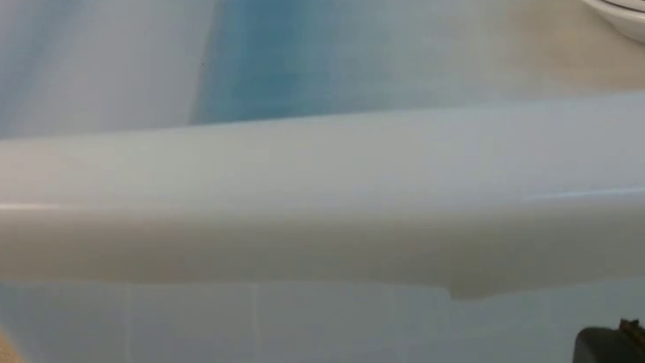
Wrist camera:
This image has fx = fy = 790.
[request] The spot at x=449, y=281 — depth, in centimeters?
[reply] Approx. 13.1 centimeters
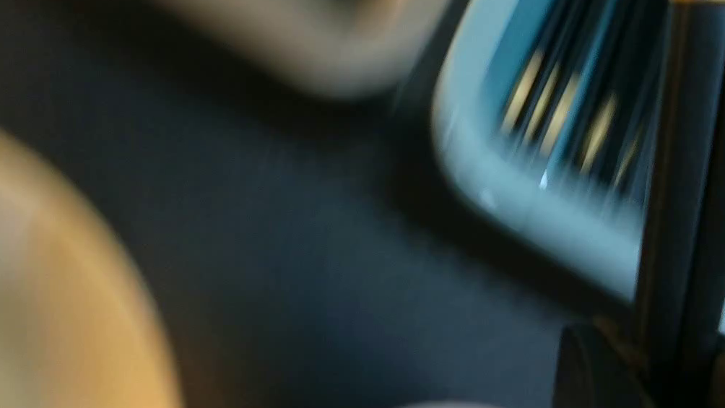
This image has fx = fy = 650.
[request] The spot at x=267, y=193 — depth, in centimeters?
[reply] Approx. 29.7 centimeters
